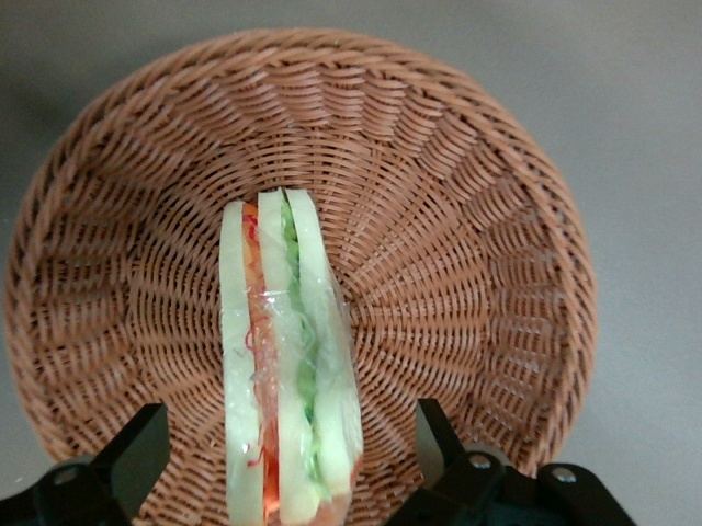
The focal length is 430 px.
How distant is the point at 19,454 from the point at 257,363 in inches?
8.93

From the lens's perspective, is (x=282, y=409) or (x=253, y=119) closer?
(x=282, y=409)

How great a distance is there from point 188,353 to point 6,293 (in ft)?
0.307

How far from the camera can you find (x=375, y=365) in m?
0.255

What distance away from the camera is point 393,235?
0.792 ft

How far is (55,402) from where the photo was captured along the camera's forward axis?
0.733 ft

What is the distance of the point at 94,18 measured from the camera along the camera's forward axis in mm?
232

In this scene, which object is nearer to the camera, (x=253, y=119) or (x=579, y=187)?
(x=253, y=119)

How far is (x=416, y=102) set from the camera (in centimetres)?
20.1

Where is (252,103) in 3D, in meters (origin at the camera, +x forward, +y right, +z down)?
(0.210, -0.050, -0.082)

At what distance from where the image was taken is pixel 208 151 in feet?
0.755

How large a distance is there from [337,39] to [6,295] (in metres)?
0.199

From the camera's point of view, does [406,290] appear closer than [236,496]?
No

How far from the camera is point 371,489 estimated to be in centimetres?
25.9

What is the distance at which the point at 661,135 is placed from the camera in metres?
0.251

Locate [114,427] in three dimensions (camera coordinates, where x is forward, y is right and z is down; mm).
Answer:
(243, -138, 92)

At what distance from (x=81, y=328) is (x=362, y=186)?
0.569 ft

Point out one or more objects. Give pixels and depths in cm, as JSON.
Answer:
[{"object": "basket", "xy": [461, 241], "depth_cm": 24.3}, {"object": "sandwich", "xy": [287, 373], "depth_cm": 16.4}]
